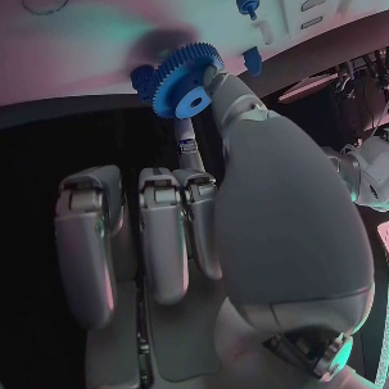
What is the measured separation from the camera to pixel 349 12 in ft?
0.27

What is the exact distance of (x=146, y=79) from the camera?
0.13 meters

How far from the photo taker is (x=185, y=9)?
7.9 cm

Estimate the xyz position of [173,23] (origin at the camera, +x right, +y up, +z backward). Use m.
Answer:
(-0.018, 0.086, -0.089)

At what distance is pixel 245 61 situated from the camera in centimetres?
16.1

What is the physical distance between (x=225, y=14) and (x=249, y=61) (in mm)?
79

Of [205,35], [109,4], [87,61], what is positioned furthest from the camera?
[205,35]

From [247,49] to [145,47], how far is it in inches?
4.53

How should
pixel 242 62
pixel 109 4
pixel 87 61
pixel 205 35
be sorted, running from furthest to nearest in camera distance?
pixel 242 62 > pixel 205 35 > pixel 87 61 > pixel 109 4

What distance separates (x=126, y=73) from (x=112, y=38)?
0.154 feet

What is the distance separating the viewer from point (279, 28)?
4.71 inches

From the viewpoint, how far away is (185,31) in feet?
0.33

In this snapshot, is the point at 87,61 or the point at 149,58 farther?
the point at 149,58

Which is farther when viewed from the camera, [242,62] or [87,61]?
[242,62]

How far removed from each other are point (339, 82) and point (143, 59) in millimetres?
1526

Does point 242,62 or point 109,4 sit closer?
point 109,4

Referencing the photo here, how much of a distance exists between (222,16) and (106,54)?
0.274 feet

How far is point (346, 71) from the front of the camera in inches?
29.32

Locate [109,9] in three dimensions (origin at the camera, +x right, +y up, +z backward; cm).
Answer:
(-4.7, 6.9, -6.1)

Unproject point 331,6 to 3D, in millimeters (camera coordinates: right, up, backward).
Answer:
(114, 126, -77)

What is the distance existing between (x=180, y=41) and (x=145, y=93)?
4.3cm

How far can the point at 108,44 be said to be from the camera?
0.279ft

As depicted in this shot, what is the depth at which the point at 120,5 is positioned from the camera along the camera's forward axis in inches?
2.43
